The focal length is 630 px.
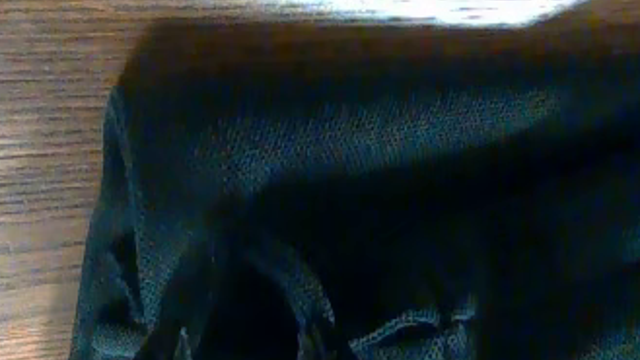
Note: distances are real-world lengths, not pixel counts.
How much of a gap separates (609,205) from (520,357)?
3.8cm

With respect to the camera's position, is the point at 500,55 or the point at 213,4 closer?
the point at 213,4

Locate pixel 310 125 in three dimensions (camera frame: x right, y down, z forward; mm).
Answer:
(-2, -9, 108)

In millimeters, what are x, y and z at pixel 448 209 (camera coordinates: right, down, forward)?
(26, 6, 136)

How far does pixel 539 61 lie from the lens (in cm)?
12.2

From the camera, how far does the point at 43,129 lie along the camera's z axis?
0.098 m

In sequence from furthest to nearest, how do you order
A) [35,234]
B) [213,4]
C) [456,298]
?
[456,298] → [35,234] → [213,4]

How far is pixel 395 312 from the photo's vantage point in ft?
0.431

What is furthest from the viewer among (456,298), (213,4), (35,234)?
(456,298)

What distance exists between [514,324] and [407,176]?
0.045 m

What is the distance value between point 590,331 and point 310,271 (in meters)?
0.068

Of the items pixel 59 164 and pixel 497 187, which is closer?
pixel 59 164

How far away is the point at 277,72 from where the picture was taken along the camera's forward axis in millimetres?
104

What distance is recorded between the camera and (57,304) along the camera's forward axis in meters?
0.130

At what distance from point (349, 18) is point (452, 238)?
56 millimetres

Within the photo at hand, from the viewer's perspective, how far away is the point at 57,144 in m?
0.101

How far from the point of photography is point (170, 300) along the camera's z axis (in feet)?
0.373

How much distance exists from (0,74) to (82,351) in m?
0.070

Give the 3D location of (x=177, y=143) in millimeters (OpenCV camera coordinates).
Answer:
(-23, -6, 101)

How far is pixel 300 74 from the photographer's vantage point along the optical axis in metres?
0.106

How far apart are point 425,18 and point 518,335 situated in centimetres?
7.6

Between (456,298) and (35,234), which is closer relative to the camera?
(35,234)

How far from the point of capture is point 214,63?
10.0 centimetres
